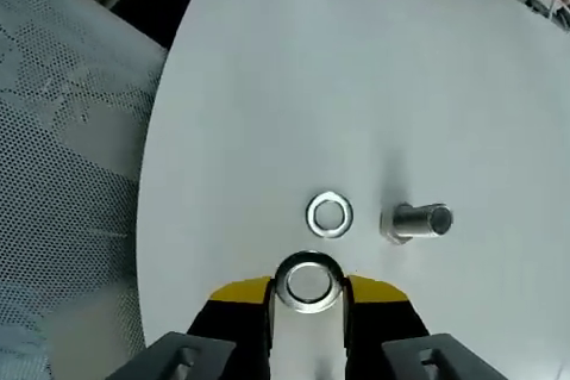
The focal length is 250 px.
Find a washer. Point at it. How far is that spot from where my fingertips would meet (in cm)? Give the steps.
Where the fingertips would meet: pixel (318, 270), depth ≈ 12.8 cm
Washer: pixel (325, 197), depth ≈ 19.3 cm
Forward = object depth - fingertip depth = 19.3 - 12.8 = 6.5 cm
Right of the fingertips ≈ 1.0 cm
Down from the fingertips ≈ -3.2 cm
Distance = sqrt(forward^2 + right^2 + down^2) = sqrt(6.5^2 + 1.0^2 + (-3.2)^2) = 7.3 cm
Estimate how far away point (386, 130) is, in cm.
20.8
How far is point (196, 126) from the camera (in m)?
0.21
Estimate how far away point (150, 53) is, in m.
0.21
